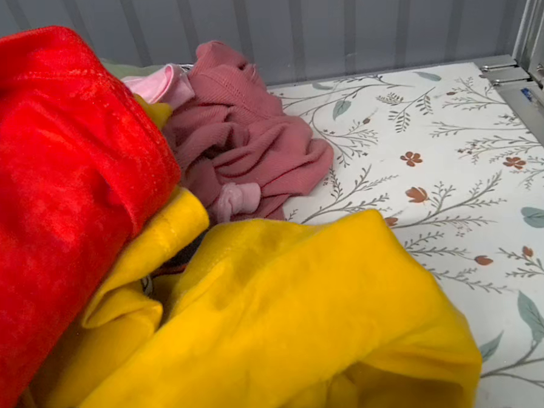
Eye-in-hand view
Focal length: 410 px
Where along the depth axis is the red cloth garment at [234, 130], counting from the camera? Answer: About 262 mm
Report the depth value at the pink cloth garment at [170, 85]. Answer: About 257 mm
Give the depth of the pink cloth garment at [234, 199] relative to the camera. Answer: About 245 mm
